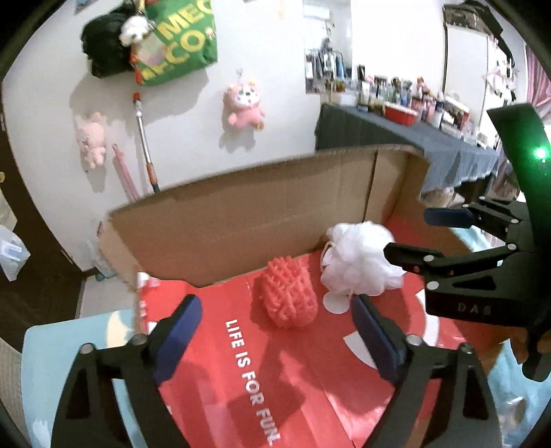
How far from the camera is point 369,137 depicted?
727mm

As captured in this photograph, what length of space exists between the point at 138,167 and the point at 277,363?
108.0cm

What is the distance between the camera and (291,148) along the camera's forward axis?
1.097 meters

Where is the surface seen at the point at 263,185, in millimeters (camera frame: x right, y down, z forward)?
(-11, -48, 185)

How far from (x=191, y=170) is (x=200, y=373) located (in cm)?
102.5

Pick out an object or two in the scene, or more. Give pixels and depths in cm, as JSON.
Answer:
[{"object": "red printed liner", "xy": [275, 372], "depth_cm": 17.6}]

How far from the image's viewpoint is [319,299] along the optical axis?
0.229 metres

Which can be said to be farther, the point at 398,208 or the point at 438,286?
the point at 398,208

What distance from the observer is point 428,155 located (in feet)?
1.700

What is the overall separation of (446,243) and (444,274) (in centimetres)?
16.0

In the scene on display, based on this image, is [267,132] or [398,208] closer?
[398,208]

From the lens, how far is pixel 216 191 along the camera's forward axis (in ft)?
0.565

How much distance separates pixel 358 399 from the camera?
0.477 ft

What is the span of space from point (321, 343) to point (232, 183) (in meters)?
0.175

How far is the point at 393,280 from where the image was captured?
198 millimetres

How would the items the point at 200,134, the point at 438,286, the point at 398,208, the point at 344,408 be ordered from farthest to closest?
1. the point at 200,134
2. the point at 398,208
3. the point at 344,408
4. the point at 438,286

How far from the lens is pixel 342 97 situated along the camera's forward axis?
2.837ft

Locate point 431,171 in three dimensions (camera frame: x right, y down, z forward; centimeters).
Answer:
(55.4, -24.0, 57.3)
